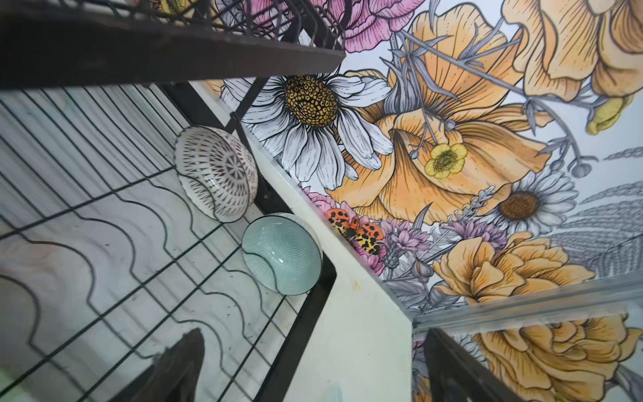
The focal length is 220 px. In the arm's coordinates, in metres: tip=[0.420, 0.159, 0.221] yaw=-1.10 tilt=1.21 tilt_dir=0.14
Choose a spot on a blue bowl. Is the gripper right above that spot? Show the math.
Blue bowl: pixel (282, 256)
Spot straight below the gripper: (181, 367)
Gap right in the picture ≈ 0.088 m
Gap up in the picture ≈ 0.126 m
Picture right, in the arm's axes = (cos(yaw), sin(yaw)) = (cos(-1.10), sin(-1.10)) = (0.454, -0.891)
Picture up, in the arm's axes = (-sin(yaw), cos(yaw)) = (0.891, 0.454)
Move = gap right × picture right + gap up × picture up = 0.088 × (0.454, -0.891) + 0.126 × (0.891, 0.454) = (0.152, -0.021) m
Target = tip + move = (0.420, 0.159) + (0.152, -0.021) = (0.572, 0.138) m
Distance to move = √(0.152² + (-0.021)²) = 0.153 m
Lined up (within 0.02 m)? 0.153 ≥ 0.02, so no
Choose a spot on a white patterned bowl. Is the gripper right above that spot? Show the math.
White patterned bowl: pixel (215, 162)
Spot straight below the gripper: (181, 367)
Gap right in the picture ≈ -0.032 m (measured in the arm's xy plane; from this camera angle, the point appears right of the landing spot)
Gap up in the picture ≈ 0.222 m
Picture right, in the arm's axes = (cos(yaw), sin(yaw)) = (cos(-1.10), sin(-1.10)) = (0.454, -0.891)
Picture up, in the arm's axes = (-sin(yaw), cos(yaw)) = (0.891, 0.454)
Move = gap right × picture right + gap up × picture up = -0.032 × (0.454, -0.891) + 0.222 × (0.891, 0.454) = (0.183, 0.129) m
Target = tip + move = (0.420, 0.159) + (0.183, 0.129) = (0.603, 0.288) m
Distance to move = √(0.183² + 0.129²) = 0.224 m
Lined up (within 0.02 m)? 0.224 ≥ 0.02, so no
